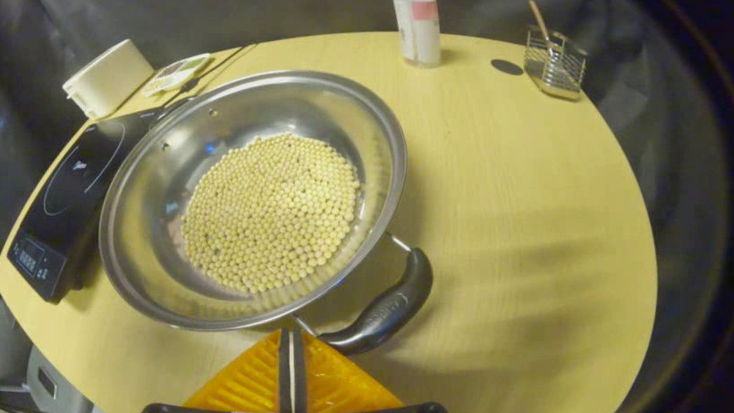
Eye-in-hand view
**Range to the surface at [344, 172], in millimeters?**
about 263 millimeters

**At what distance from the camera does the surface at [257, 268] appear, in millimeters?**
about 221 millimeters

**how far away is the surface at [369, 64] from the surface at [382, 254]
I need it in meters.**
about 0.352 meters

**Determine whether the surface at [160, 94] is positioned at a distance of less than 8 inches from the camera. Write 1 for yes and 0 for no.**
0

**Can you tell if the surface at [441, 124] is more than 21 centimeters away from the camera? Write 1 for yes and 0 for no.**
1

